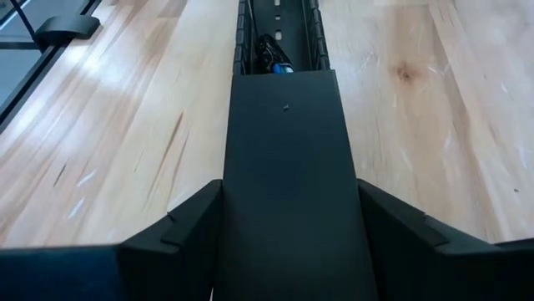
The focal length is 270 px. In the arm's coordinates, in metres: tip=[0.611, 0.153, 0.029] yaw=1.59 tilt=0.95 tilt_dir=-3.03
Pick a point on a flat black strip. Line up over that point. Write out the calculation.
Flat black strip: at (284, 125)
Going straight down, the gripper lands at: (291, 196)
Error right in the image ≈ 0.000 m
Error up in the image ≈ 0.027 m
Image right, in the arm's axes = (cos(yaw), sin(yaw)) = (cos(1.59), sin(1.59)) = (-0.019, 1.000)
Image up, in the arm's axes = (-sin(yaw), cos(yaw)) = (-1.000, -0.019)
Move = error right × image right + error up × image up = 0.000 × (-0.019, 1.000) + 0.027 × (-1.000, -0.019) = (-0.027, -0.001) m
New position = tip + move = (0.611, 0.153) + (-0.027, -0.001) = (0.584, 0.152) m
Distance to move = √((-0.027)² + (-0.001)²) = 0.027 m
Lined up to begin with (within 0.02 m)? 0.027 ≥ 0.02, so no
